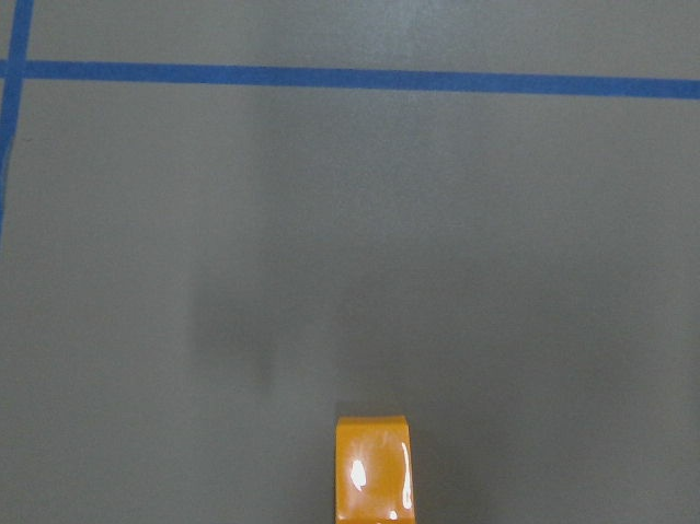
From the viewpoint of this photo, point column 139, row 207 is 25.3 cm away.
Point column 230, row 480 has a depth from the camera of 23.7 cm.
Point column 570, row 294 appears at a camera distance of 24.0 cm.
